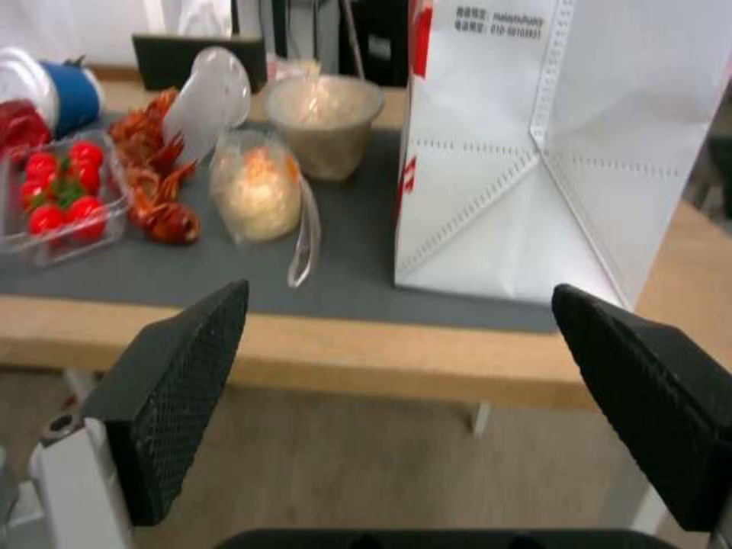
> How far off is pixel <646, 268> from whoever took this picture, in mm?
Close to 282 millimeters.
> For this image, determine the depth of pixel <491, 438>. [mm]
I'd estimate 1167 millimeters.
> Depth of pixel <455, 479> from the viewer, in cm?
Roughly 107.9 centimeters from the viewpoint.
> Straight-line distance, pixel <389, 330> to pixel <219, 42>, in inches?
That's roughly 24.6 inches.
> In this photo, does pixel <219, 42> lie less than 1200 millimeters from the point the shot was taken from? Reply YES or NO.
YES
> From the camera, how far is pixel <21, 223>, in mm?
Roughly 346 millimeters.
